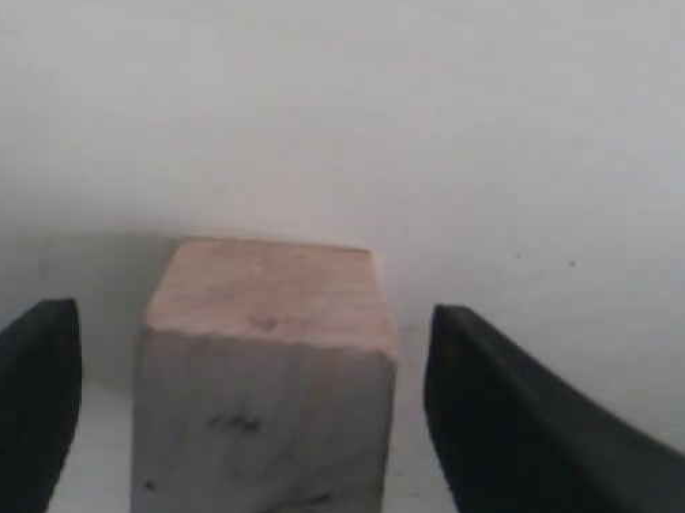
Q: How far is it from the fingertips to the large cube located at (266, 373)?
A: Roughly 20 mm
